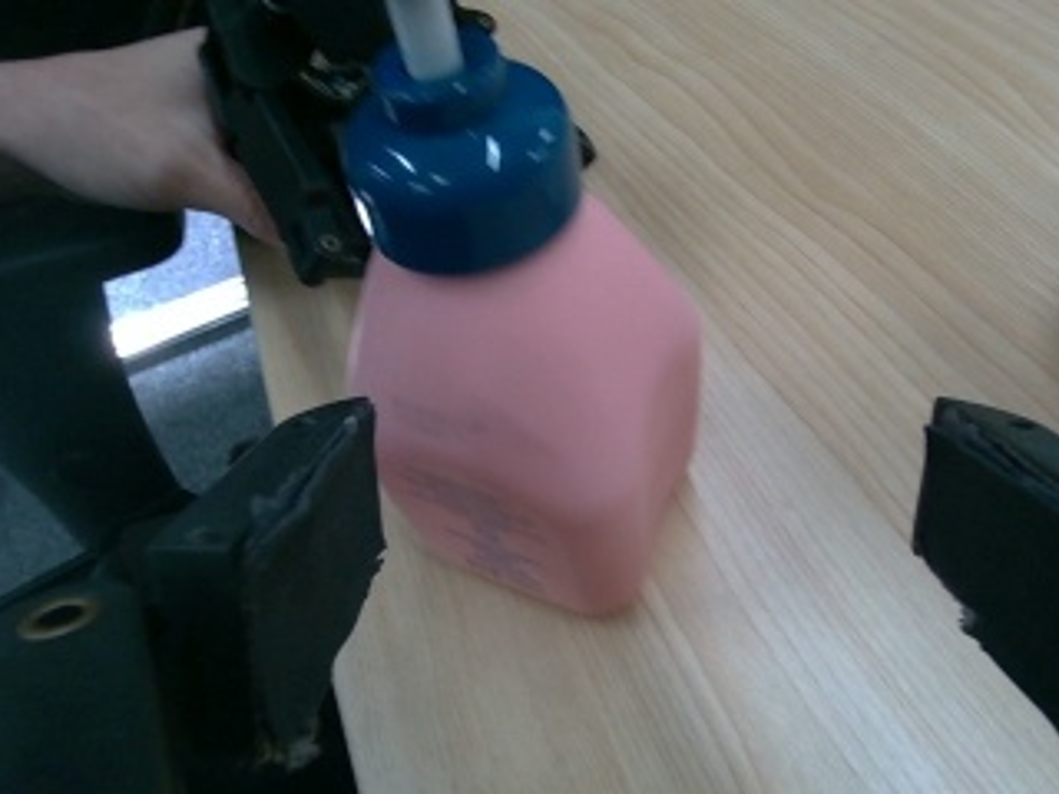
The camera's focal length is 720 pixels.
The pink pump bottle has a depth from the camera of 12.7cm.
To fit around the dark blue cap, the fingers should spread 3.5cm.
